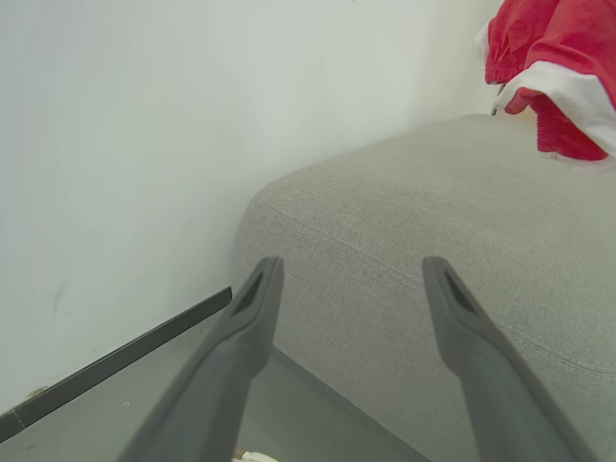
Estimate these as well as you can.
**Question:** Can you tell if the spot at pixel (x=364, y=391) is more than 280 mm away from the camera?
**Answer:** yes

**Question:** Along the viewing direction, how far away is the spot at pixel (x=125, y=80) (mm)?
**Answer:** It's 433 mm away.

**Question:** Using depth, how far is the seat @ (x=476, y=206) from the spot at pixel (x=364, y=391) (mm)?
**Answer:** They're about 277 mm apart.

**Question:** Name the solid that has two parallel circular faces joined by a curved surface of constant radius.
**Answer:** A cylinder

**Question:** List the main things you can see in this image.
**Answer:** Grey upholstered furniture, red and white fabric, wall, skirting strip, floor, gripper fingers

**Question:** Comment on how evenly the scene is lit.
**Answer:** The lighting is soft and fairly even, with no harsh shadows.

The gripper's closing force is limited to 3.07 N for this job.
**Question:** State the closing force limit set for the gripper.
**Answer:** The closing force limit is 3.07 N.

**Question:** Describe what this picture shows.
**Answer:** Two grey gripper fingers point toward a grey upholstered piece of furniture beside a pale wall, with red and white fabric at the upper right.

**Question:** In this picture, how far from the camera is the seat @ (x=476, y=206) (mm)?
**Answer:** Close to 443 mm.

